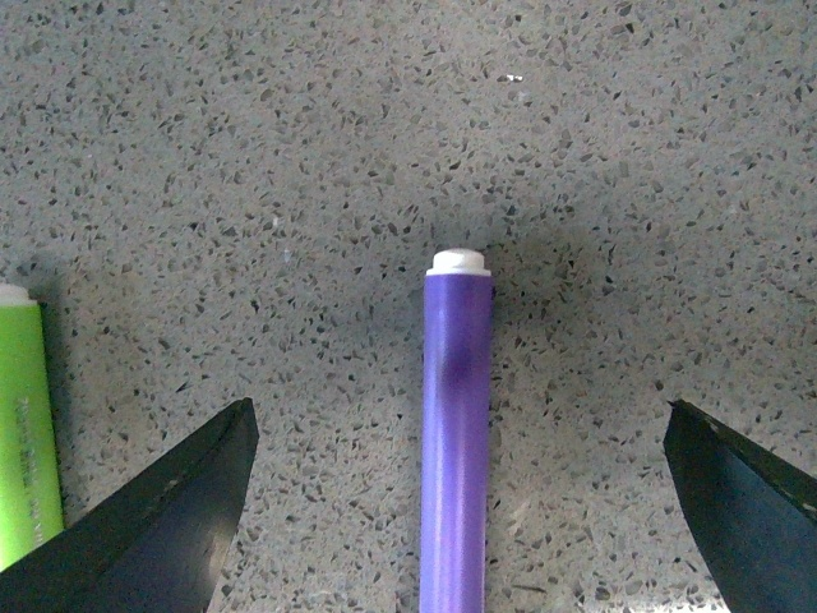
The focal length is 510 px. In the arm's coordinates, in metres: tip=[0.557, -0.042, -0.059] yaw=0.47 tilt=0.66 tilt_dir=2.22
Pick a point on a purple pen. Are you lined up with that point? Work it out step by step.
Purple pen: pixel (457, 281)
Spot straight below the gripper: (455, 414)
Offset right in the picture ≈ 0.001 m
Offset up in the picture ≈ 0.030 m
Picture right, in the arm's axes = (cos(yaw), sin(yaw)) = (cos(0.47), sin(0.47)) = (0.892, 0.453)
Picture up, in the arm's axes = (-sin(yaw), cos(yaw)) = (-0.453, 0.892)
Move = offset right × picture right + offset up × picture up = 0.001 × (0.892, 0.453) + 0.030 × (-0.453, 0.892) = (-0.013, 0.027) m
New position = tip + move = (0.557, -0.042) + (-0.013, 0.027) = (0.544, -0.015) m
Distance to move = √((-0.013)² + 0.027²) = 0.030 m
Lined up (within 0.02 m)? 0.030 ≥ 0.02, so no
